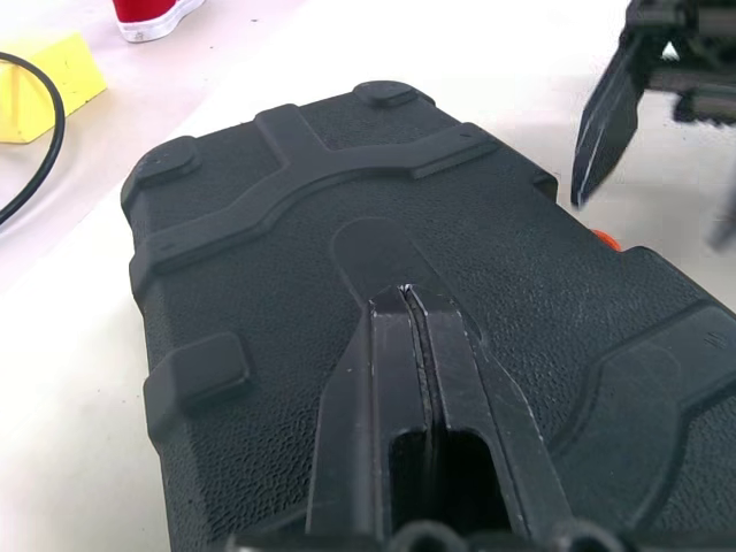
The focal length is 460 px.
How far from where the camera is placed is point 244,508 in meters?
0.094

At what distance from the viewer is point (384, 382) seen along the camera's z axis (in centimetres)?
6.2

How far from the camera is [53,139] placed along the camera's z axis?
28.3cm

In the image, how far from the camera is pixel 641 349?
10.7 centimetres

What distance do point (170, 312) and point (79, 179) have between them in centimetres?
18.6

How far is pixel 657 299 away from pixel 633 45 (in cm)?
10.6

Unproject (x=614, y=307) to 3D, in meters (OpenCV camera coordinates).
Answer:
(0.063, 0.007, 0.115)

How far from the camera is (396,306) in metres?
0.078

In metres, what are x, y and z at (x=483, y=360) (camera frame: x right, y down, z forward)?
(0.017, 0.012, 0.067)

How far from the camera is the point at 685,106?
0.536 feet

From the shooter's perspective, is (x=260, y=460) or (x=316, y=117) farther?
(x=316, y=117)

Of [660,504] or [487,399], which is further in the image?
[660,504]

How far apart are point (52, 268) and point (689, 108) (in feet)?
0.898

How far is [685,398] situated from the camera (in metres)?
0.098

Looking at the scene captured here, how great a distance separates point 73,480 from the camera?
0.462ft

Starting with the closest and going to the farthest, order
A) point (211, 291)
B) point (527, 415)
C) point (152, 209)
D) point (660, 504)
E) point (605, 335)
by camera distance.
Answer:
point (527, 415) < point (660, 504) < point (605, 335) < point (211, 291) < point (152, 209)

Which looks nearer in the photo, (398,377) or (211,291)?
(398,377)

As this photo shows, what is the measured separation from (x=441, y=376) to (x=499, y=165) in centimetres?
11.7

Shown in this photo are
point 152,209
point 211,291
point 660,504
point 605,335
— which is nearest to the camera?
point 660,504

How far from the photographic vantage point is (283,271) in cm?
13.6

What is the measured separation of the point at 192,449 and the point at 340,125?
135mm

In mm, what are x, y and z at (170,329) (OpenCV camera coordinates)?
(-55, 14, 127)

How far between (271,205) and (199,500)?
0.094 m
